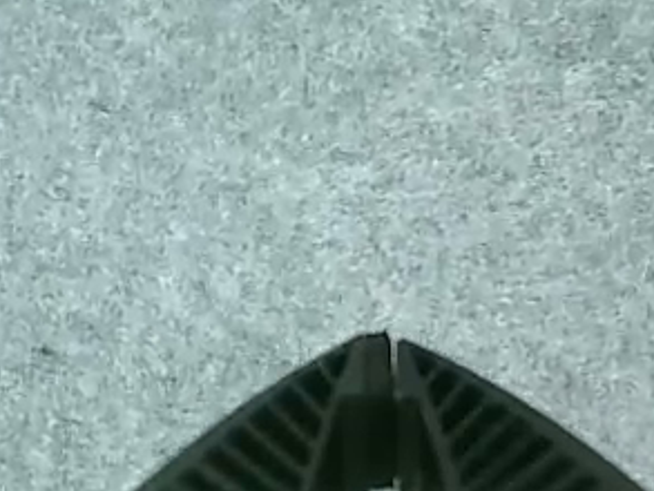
In the real scene, the spot at pixel (478, 119) and the spot at pixel (248, 355) are separated by 10cm, point to point.
From the lens, the spot at pixel (315, 208) is about 29cm away.
The spot at pixel (260, 193) appears at a camera distance of 30cm.
